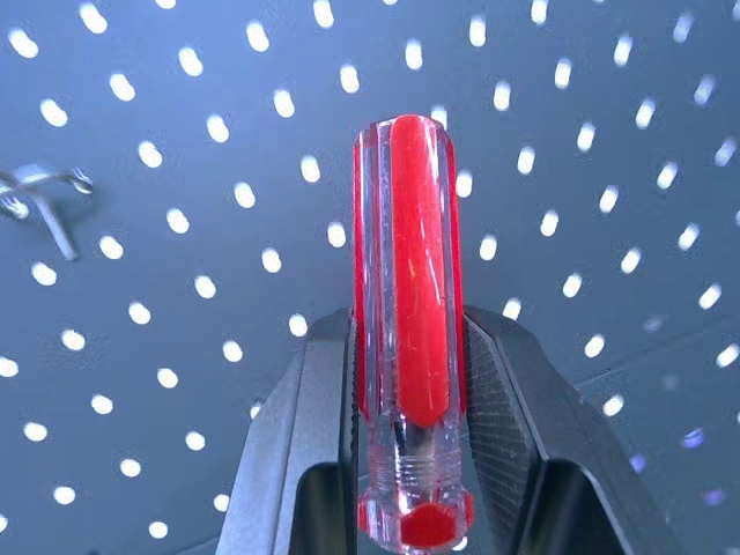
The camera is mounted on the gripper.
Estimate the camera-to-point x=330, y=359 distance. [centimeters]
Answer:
About 7.9 centimeters
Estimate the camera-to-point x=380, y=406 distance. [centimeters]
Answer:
About 8.5 centimeters
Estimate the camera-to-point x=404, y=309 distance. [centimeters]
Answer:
About 8.6 centimeters
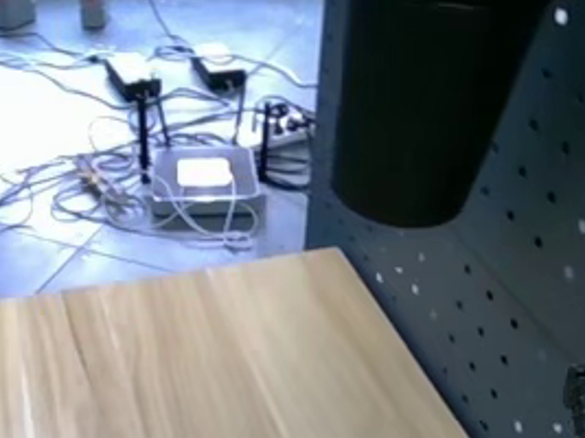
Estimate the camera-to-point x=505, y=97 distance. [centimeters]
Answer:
About 32.1 centimeters
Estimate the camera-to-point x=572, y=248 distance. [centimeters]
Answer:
About 36.6 centimeters
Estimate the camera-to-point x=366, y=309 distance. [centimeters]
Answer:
About 56.7 centimeters
